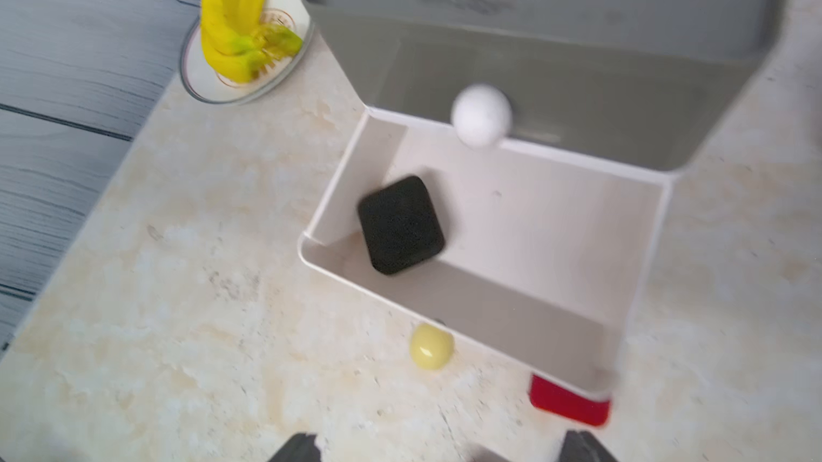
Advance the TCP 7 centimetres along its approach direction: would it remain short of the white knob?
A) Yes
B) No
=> A)
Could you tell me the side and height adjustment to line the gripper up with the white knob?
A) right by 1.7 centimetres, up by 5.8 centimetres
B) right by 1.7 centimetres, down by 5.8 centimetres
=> A)
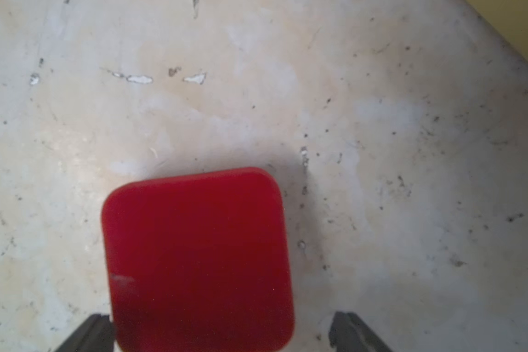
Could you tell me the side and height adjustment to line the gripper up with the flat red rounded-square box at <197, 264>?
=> left by 0.8 centimetres, up by 1.7 centimetres
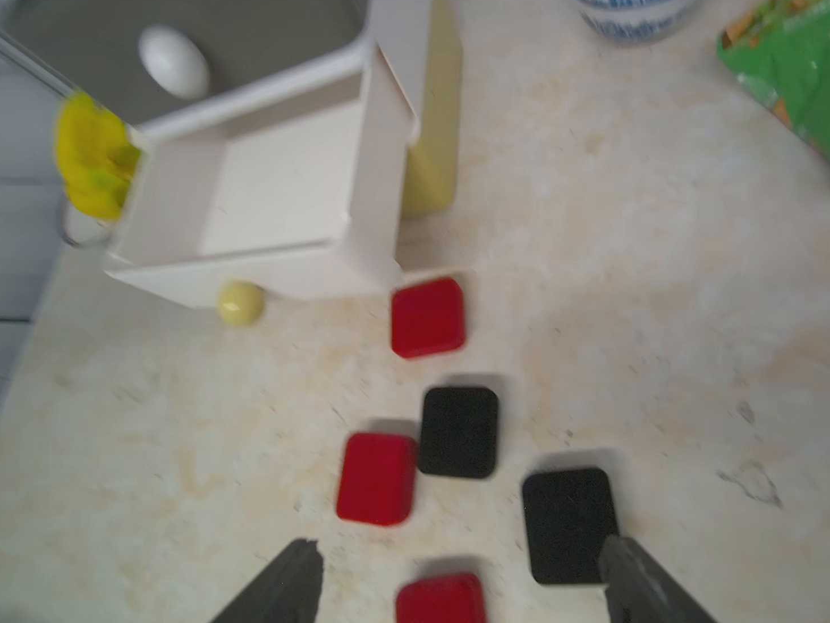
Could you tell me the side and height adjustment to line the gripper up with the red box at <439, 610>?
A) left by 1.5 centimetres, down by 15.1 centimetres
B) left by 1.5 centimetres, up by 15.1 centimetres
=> A)
